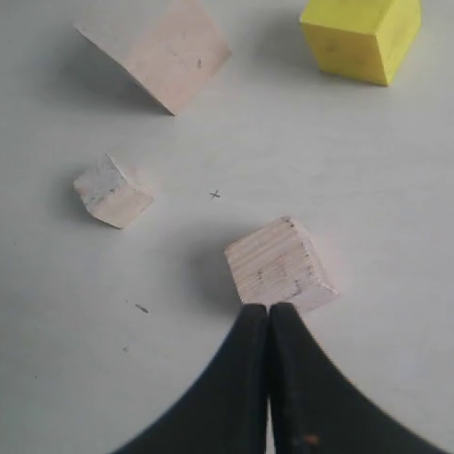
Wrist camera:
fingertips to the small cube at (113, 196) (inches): 11.1
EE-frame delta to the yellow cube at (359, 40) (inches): 2.6 to the right, 2.7 up, 9.3 forward
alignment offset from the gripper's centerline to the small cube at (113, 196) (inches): 4.6 to the left, 1.9 down
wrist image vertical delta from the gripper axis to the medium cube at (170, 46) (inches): 2.5 up
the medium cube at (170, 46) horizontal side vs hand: left
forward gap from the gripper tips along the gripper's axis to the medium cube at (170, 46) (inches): 11.9
